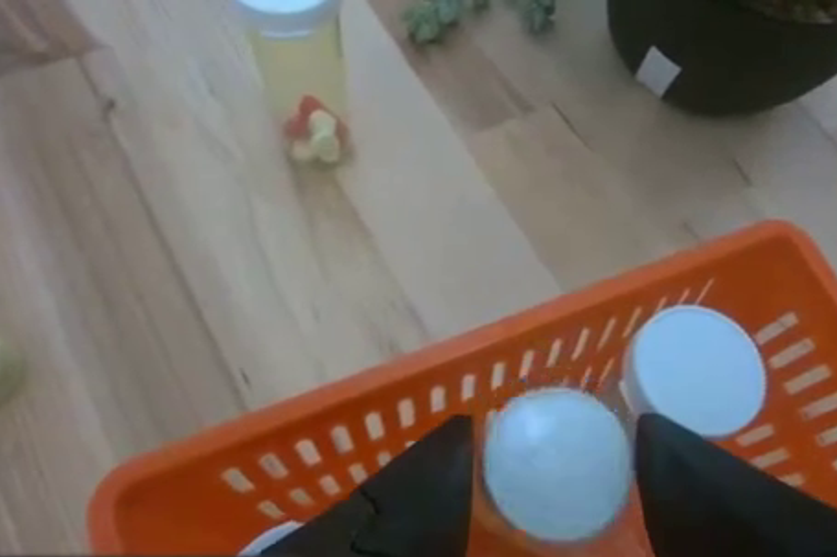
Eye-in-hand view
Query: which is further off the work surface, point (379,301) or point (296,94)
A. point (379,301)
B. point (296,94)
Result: B.
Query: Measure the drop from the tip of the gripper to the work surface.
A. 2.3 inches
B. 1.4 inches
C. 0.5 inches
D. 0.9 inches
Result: A.
